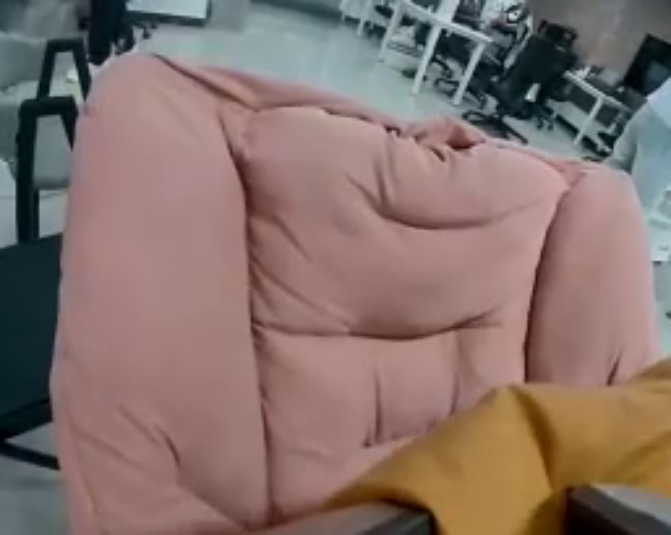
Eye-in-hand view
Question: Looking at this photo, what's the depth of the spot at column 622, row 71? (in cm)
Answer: Approximately 379.5 cm.

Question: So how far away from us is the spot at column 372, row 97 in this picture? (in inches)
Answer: 128.3 in.

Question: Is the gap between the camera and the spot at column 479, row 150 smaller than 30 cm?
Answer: No.

